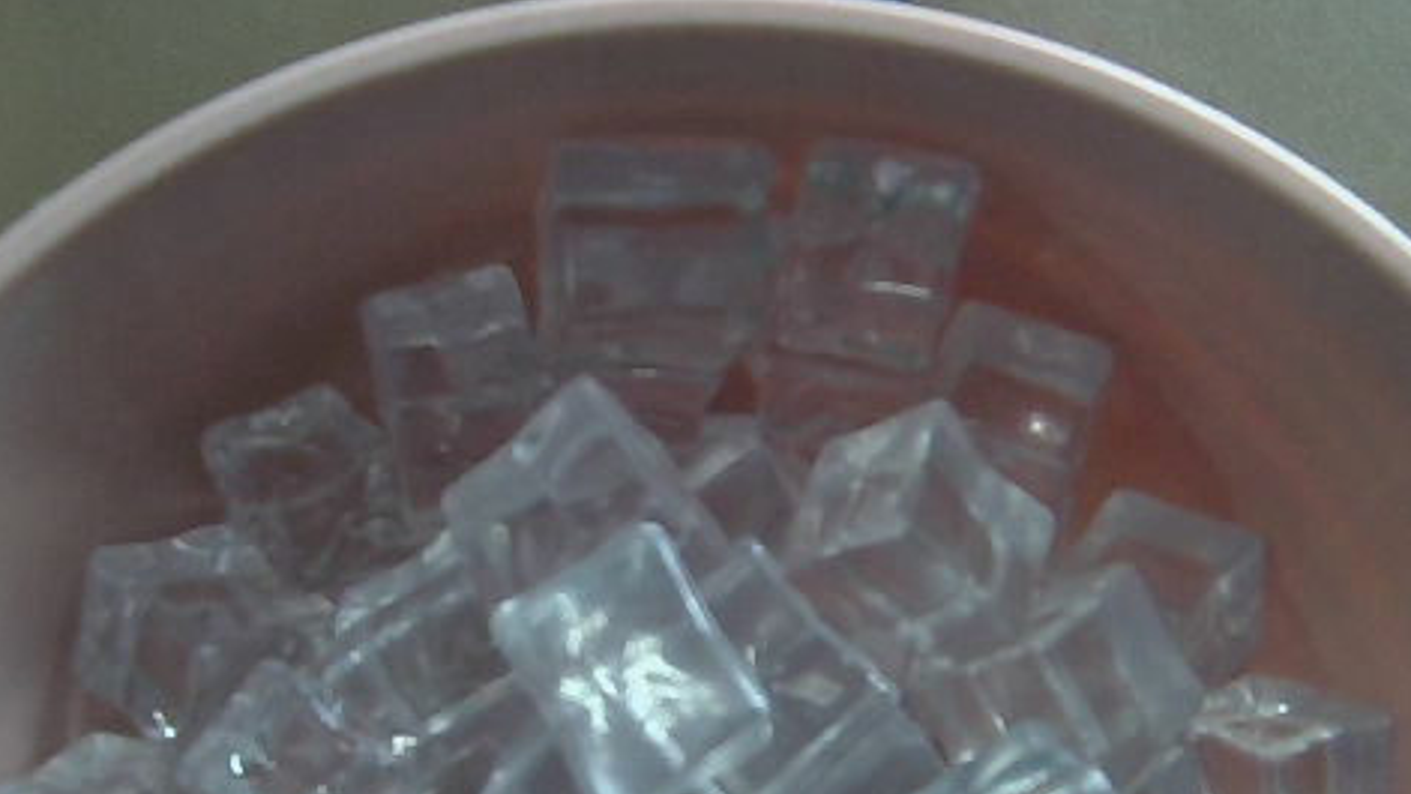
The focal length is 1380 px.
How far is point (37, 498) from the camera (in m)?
0.155
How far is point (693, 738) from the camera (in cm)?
15.7
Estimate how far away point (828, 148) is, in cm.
14.5
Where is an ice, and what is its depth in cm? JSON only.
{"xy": [630, 672], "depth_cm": 15.7}
